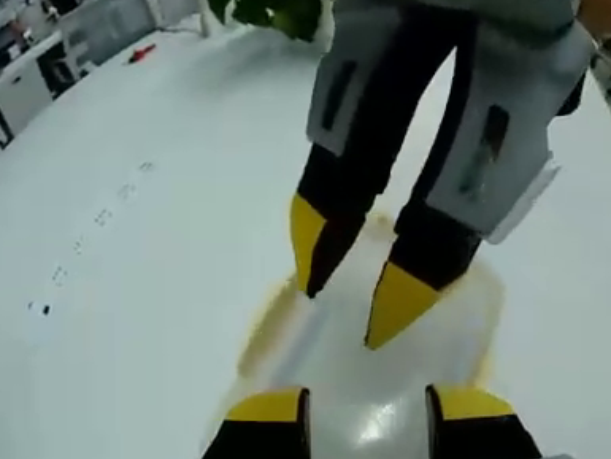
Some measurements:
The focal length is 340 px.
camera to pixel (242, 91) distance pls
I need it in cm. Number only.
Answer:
47.1
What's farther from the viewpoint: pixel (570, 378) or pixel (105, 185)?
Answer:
pixel (105, 185)
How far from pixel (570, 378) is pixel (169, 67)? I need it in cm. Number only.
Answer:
77.7
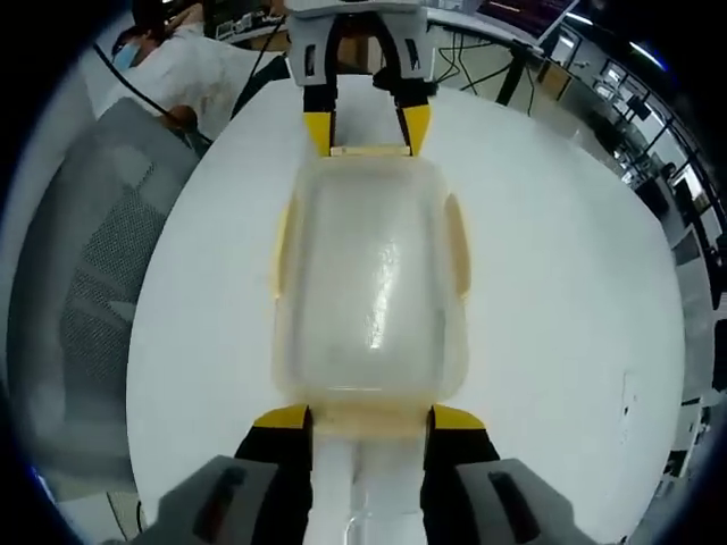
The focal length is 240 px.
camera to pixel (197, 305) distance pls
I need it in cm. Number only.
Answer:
16.7
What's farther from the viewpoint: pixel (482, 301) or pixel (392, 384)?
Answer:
pixel (482, 301)
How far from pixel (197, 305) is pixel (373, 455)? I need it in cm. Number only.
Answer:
18.3
